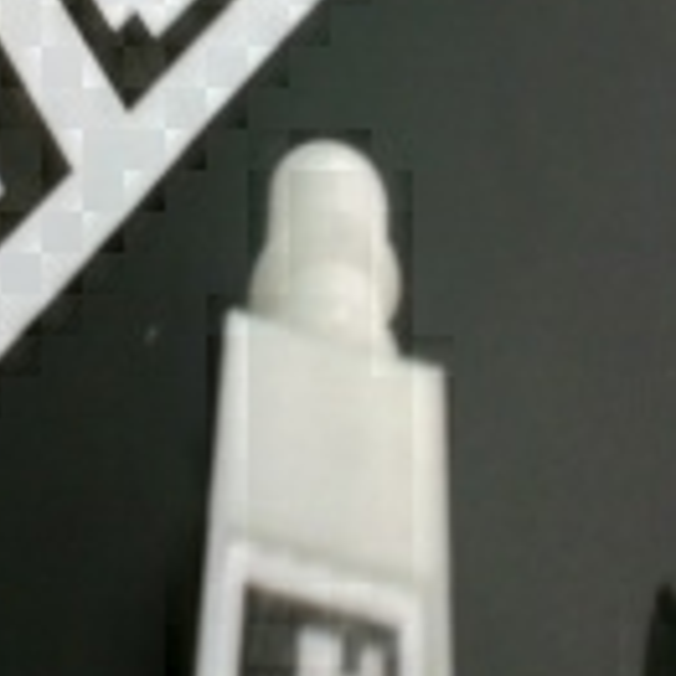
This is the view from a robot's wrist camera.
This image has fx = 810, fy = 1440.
Q1. camera to the point at [260, 74] distance pls
A1. I'd say 167 mm.

Q2. distance camera the point at [441, 332]
A2. 155 mm or so.

Q3. distance from camera to the point at [327, 585]?
A3. Its depth is about 102 mm.

